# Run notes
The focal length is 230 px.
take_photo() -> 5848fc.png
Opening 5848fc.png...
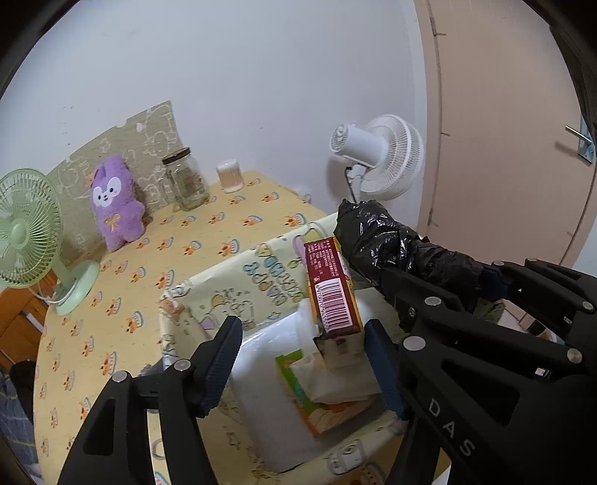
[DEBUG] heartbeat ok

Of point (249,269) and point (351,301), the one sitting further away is point (249,269).
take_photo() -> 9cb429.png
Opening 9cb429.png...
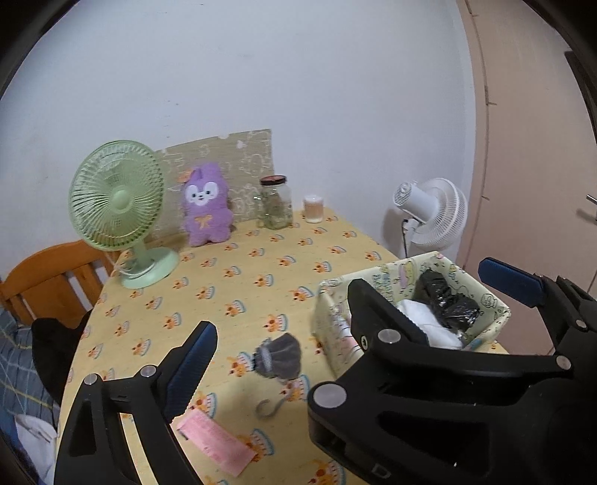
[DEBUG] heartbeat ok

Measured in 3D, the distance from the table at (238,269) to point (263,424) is 32.9cm.
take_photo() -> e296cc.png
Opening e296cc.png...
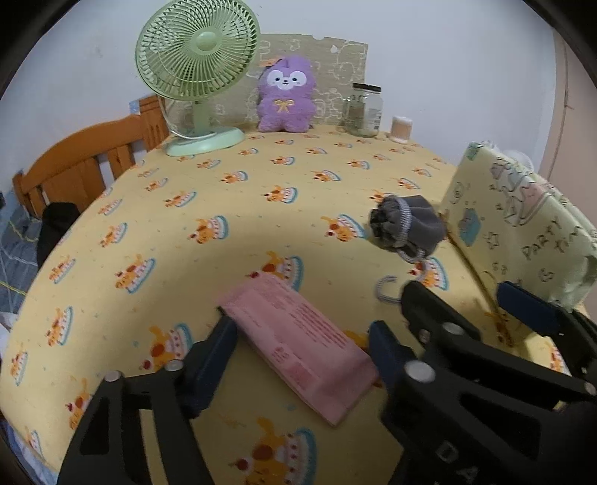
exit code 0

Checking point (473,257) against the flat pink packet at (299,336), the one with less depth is the flat pink packet at (299,336).
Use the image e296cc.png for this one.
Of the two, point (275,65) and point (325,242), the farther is point (275,65).
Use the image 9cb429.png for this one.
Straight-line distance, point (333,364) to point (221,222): 46.7cm.
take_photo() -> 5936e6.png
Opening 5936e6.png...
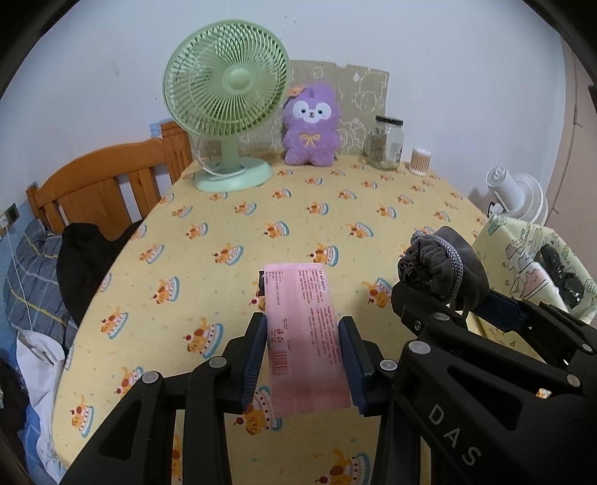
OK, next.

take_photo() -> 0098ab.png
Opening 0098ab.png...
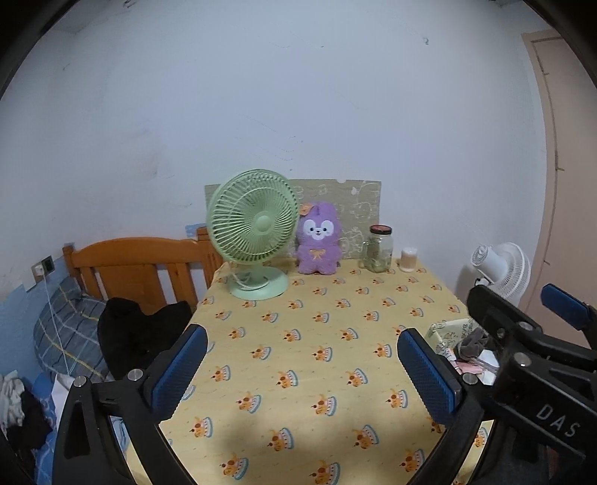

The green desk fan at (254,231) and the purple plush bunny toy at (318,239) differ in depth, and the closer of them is the green desk fan.
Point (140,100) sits 53.7cm from the camera.
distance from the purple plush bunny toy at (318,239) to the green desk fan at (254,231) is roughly 25.7cm
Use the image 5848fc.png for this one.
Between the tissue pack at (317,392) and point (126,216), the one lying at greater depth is point (126,216).
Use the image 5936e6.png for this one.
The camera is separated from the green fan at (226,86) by 25.0cm.
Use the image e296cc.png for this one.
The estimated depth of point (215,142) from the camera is 37.4cm.
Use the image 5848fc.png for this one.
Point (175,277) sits 32.0cm from the camera.
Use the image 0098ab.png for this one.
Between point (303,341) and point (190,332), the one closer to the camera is point (190,332).
